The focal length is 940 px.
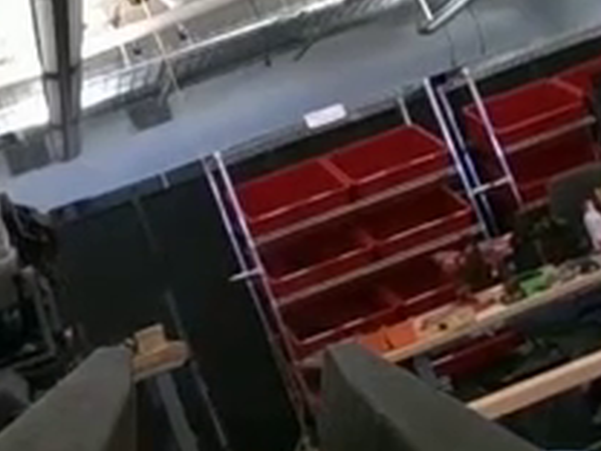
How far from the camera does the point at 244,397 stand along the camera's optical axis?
420.5cm

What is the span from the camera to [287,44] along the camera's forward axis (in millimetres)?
5178

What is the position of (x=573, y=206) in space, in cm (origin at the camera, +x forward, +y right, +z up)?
(378.6, 101.3, 7.2)

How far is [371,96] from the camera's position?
5.207 meters

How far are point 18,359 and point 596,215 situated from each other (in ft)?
11.287

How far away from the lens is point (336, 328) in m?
3.944

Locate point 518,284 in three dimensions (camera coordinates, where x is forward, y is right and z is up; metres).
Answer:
(3.599, 0.772, -0.217)

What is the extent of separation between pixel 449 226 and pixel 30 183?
2.194 m

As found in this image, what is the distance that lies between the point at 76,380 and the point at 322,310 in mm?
3881

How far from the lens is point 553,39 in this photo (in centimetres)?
536.1

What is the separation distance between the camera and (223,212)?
4411 mm

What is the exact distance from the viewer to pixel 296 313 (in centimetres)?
394.2

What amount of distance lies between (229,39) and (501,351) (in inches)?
90.27

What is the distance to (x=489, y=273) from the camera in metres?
3.799

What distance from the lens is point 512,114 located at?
15.154ft

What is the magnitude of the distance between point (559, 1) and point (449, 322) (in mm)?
2824

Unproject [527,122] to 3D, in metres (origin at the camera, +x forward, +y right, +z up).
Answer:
(4.598, 1.027, 0.480)
